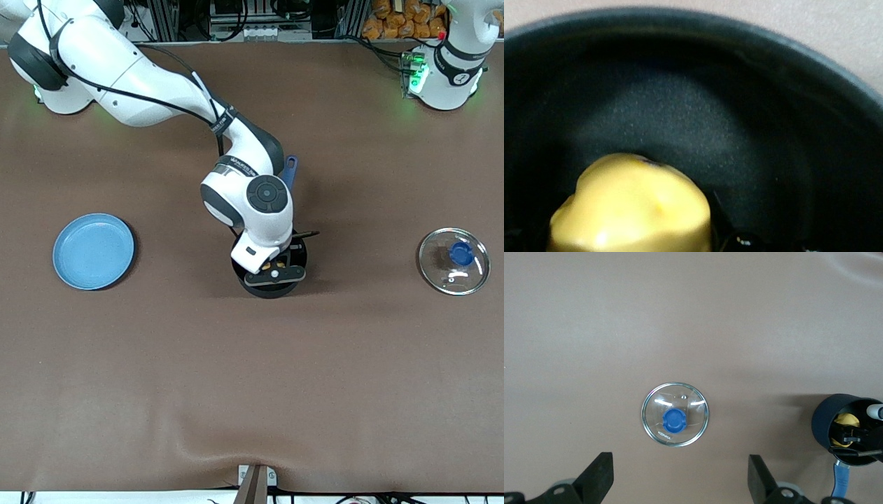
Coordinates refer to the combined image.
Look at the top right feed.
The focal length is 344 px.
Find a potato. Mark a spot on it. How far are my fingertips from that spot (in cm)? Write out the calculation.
Where the fingertips would meet: pixel (633, 205), depth ≈ 16.4 cm
Potato: pixel (631, 221), depth ≈ 11.9 cm
Forward = object depth - fingertip depth = 11.9 - 16.4 = -4.5 cm
Right of the fingertips ≈ 0.3 cm
Down from the fingertips ≈ -1.1 cm
Distance = √(forward² + right² + down²) = √((-4.5)² + 0.3² + (-1.1)²) = 4.6 cm
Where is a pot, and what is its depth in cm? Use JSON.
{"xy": [663, 89], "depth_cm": 16.2}
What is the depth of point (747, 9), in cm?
16.0
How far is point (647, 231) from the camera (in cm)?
11.9
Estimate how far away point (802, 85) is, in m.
0.106
